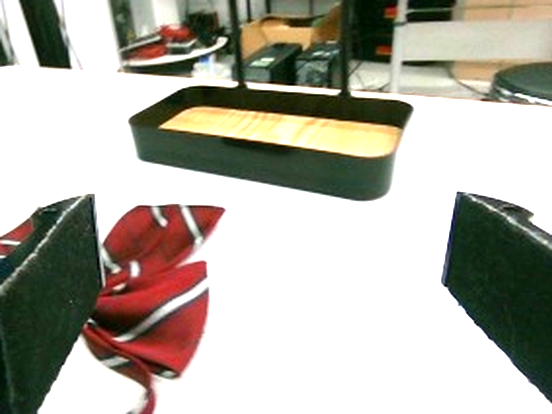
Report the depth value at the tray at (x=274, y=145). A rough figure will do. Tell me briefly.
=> The depth is 266 millimeters.
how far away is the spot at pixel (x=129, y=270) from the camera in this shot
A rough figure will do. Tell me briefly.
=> Roughly 201 millimeters from the viewpoint.
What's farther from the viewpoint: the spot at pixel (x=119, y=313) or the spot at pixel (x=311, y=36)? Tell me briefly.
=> The spot at pixel (x=311, y=36) is further away.
